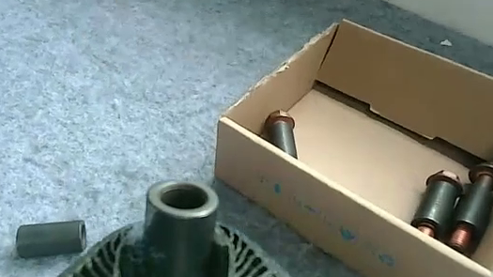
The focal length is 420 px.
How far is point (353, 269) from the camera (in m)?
0.237
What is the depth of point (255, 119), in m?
0.286
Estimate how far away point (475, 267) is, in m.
0.184
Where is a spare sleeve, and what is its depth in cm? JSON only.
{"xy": [49, 238], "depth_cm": 22.9}
